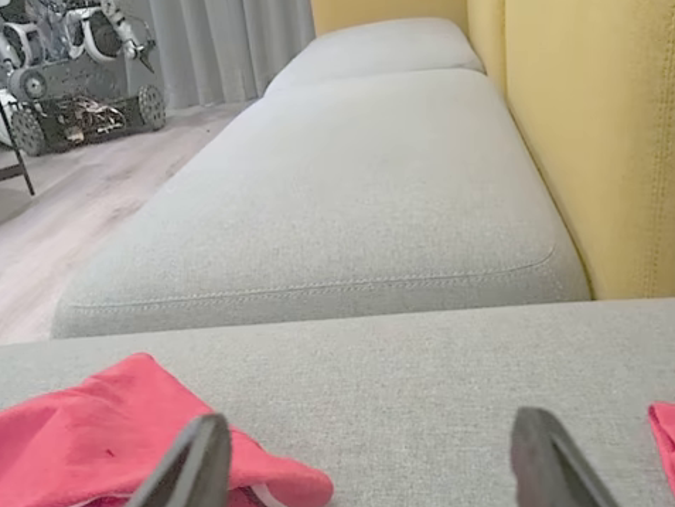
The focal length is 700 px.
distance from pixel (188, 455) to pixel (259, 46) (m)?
About 3.949 meters
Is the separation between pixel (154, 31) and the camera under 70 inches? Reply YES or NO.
NO
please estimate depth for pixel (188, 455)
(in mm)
About 96 millimeters
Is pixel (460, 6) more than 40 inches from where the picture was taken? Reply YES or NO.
YES
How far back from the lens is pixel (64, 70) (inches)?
About 134.8 inches
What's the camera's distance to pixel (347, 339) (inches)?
About 18.9 inches
